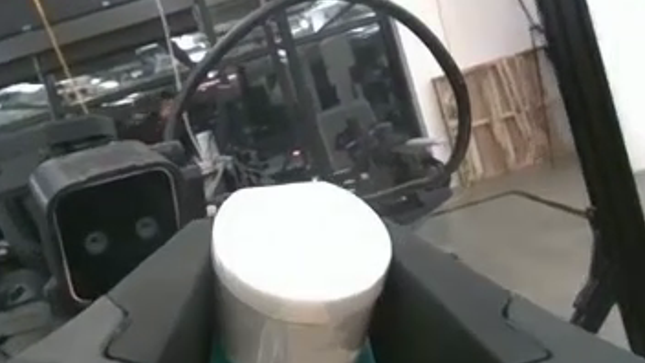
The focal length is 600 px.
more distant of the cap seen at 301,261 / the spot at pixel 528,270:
The spot at pixel 528,270
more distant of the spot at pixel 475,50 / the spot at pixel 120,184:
The spot at pixel 475,50
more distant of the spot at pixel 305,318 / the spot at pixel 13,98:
The spot at pixel 13,98
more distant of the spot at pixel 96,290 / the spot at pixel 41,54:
The spot at pixel 41,54
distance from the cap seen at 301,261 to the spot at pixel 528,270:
339 centimetres
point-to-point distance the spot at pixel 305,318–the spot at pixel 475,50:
479 centimetres
